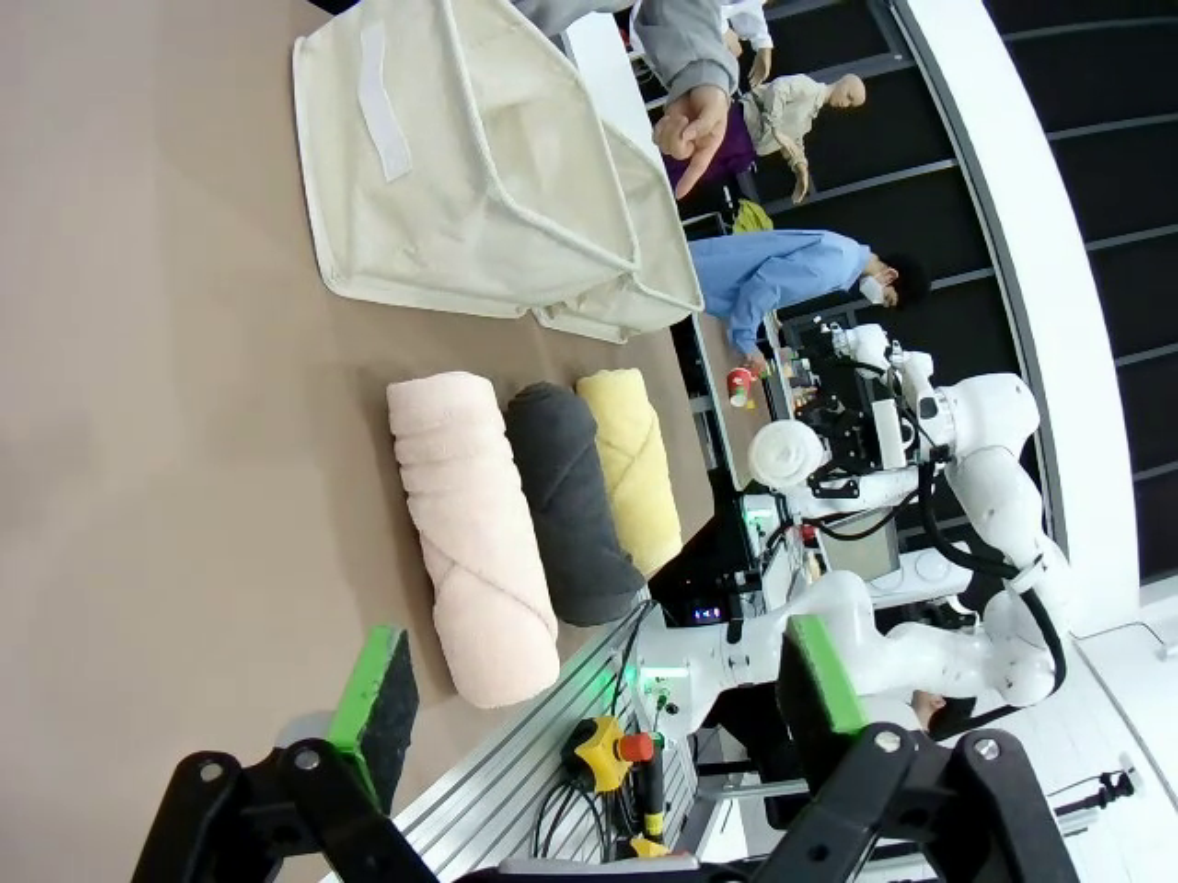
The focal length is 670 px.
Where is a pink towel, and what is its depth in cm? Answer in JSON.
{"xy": [468, 506], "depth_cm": 40.1}
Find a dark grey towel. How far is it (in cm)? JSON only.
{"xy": [595, 580], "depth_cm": 53.9}
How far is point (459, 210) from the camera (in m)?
0.371
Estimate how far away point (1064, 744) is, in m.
2.577
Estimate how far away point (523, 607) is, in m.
0.406
